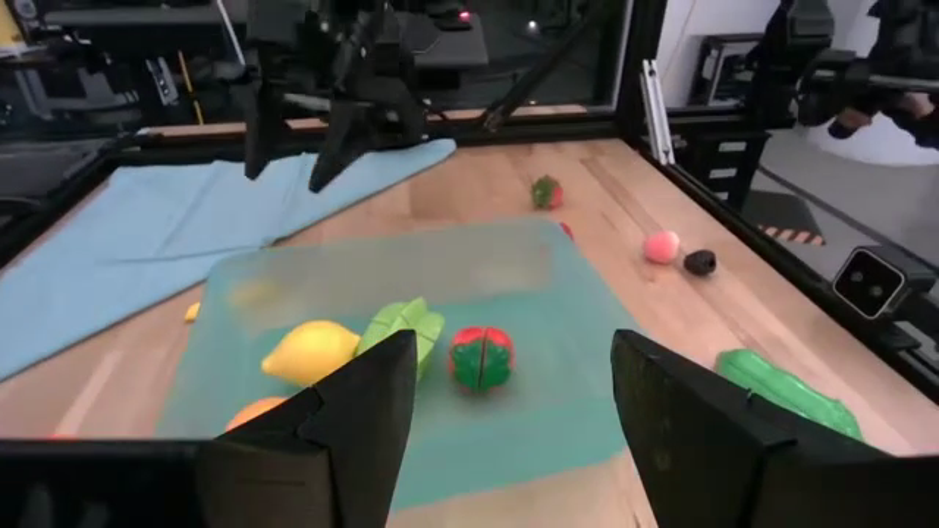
In a pixel editor, which arrow, left or right, would you hold to drag a marker placed on the red toy strawberry located at <546, 189> over to the yellow lemon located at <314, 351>? Answer: left
If a card slides sideways across the lens and the yellow lemon is still visible after the red toy strawberry located at <546, 189> is hidden, which side did the card come from, right or left? Answer: right
Rebuilding this photo as paper cutout layers, should the red toy strawberry located at <546, 189> be placed in front of the yellow lemon? Answer: no
If the yellow lemon and the red toy strawberry located at <546, 189> were slid sideways until both sat on one line of sight from the camera, which would be hidden behind the other, the yellow lemon or the red toy strawberry located at <546, 189>? Answer: the red toy strawberry
